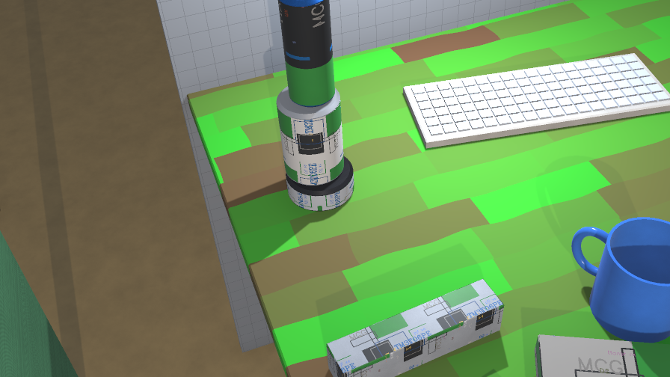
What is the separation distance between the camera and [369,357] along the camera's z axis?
0.700 m

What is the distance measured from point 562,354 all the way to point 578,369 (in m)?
0.020

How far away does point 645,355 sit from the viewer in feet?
2.311

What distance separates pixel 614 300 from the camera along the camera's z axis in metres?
0.729

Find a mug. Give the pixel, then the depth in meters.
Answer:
(624,292), 0.712 meters

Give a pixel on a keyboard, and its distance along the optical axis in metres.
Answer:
[535,99], 1.023 metres

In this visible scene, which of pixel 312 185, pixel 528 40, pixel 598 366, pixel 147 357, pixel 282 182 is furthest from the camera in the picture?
pixel 147 357

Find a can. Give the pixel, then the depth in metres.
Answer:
(311,140), 0.838 metres

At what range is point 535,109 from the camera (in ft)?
3.307

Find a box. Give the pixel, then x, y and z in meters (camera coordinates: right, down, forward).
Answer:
(418, 333), at (0.082, 0.143, 0.717)

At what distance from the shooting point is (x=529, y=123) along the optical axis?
39.04 inches

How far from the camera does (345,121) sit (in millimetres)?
1037

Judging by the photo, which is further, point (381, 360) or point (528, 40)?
point (528, 40)

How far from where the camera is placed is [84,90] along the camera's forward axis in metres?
2.314

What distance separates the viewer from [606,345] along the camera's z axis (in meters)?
0.714

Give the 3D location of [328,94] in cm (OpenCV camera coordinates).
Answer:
(-0.7, -10.5, 81.9)

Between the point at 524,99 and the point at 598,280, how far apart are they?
35.0cm

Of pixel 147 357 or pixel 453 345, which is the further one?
pixel 147 357

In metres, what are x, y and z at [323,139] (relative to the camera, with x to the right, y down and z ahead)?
(-0.013, -0.056, 0.842)

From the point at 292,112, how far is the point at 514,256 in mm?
303

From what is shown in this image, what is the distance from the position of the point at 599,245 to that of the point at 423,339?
26.9cm
